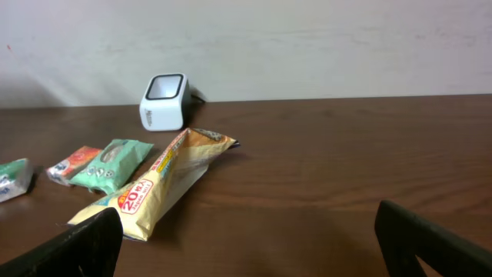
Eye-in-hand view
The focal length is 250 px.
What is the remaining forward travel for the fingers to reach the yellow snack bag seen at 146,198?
0.128 m
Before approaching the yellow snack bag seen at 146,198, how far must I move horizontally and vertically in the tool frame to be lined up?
Left 0.098 m, then down 0.088 m
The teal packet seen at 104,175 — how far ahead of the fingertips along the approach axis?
0.227 m
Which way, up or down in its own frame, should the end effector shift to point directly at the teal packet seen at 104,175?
Down
